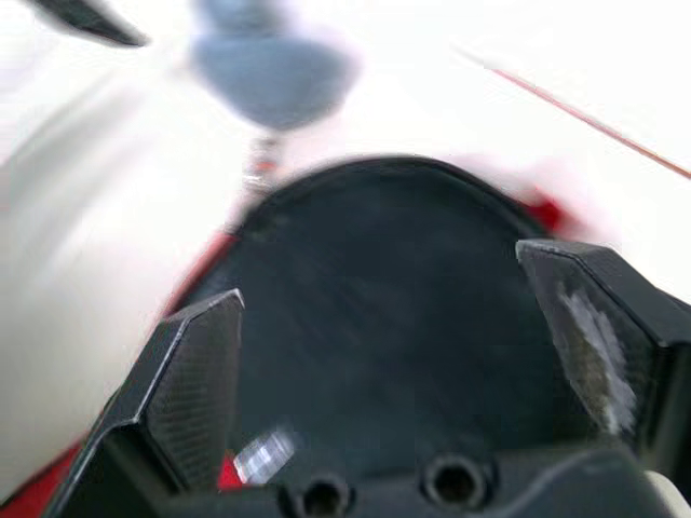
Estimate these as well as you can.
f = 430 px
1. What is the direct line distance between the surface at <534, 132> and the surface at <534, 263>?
Approximately 15.5cm.
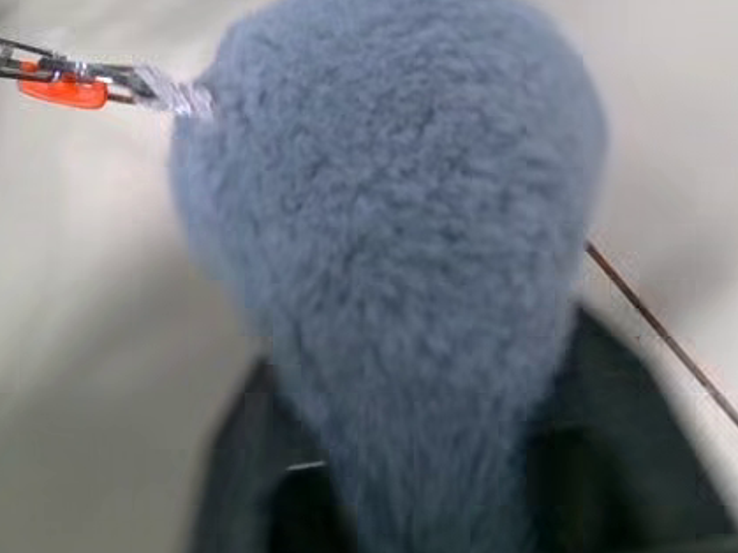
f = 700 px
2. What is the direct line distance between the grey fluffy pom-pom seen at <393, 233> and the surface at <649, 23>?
Approximately 11.2cm.
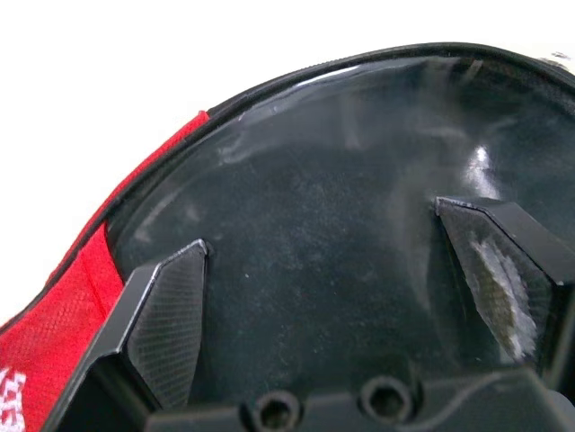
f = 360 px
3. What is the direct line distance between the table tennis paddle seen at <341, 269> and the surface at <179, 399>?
Approximately 5.4cm.
